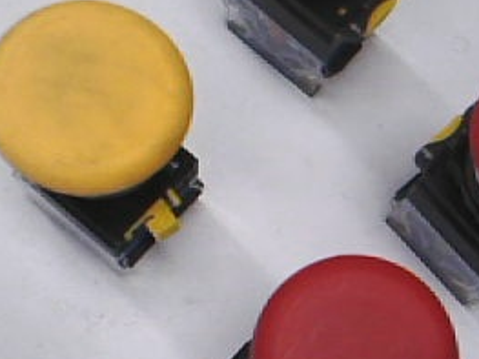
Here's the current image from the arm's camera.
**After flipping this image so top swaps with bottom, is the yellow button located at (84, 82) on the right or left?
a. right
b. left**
b

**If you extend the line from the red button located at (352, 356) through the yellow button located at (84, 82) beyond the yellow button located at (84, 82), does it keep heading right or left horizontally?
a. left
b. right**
a

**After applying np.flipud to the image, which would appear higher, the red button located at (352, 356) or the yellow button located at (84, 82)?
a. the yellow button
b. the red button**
b

